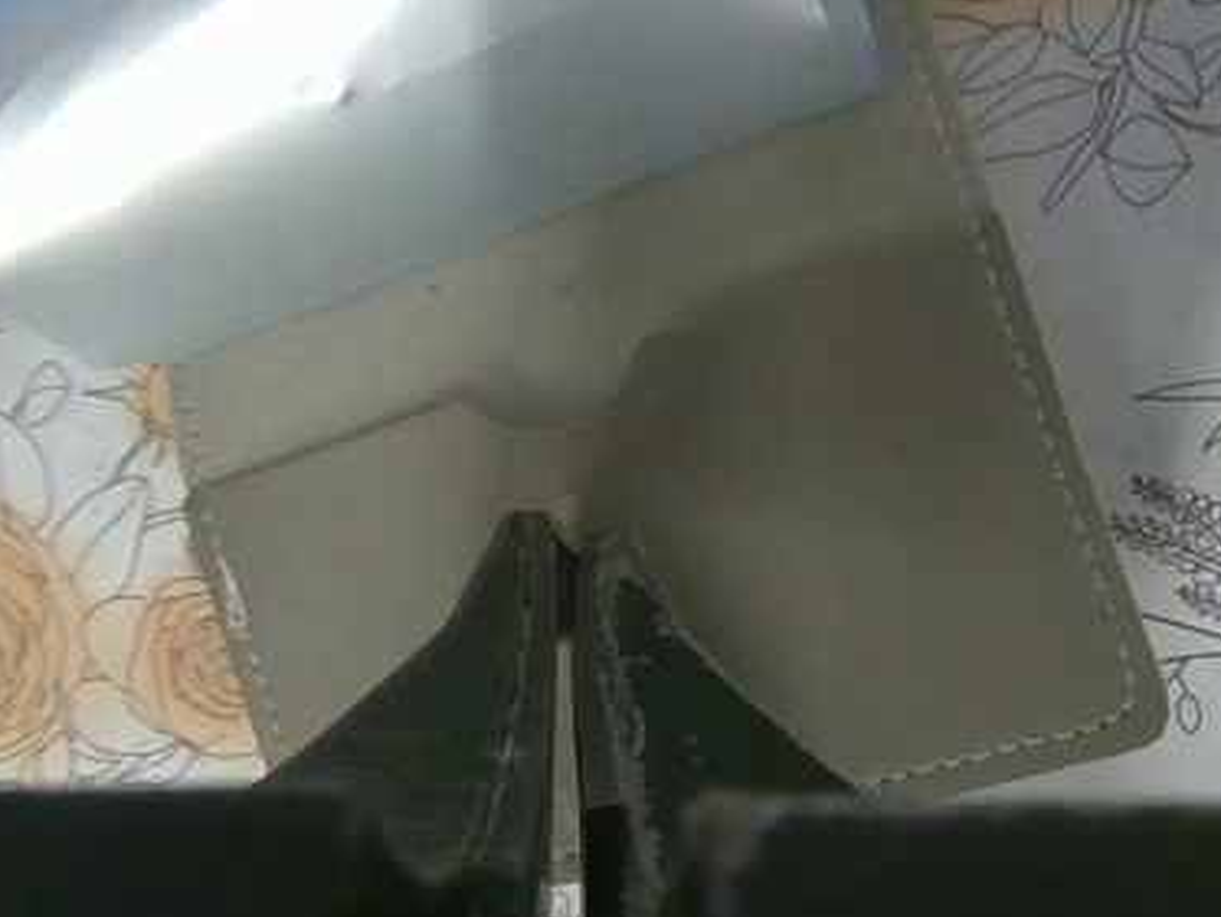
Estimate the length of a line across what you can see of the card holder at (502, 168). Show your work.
Real size ≈ 10.0 cm
Edge pixels: (67, 343), (932, 50)
Size in pixels = √((932 - 67)² + (343 - 50)²) = 913 px
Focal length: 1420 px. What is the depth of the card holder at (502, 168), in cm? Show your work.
Depth = focal length × real size / size in pixels = 1420 × 10.0 / 913 = 15.6 cm
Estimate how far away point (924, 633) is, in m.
0.151
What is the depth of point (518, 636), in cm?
10.7
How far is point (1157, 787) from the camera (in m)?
0.168
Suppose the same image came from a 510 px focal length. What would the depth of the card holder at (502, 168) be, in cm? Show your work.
Depth = focal length × real size / size in pixels = 510 × 10.0 / 913 = 5.6 cm
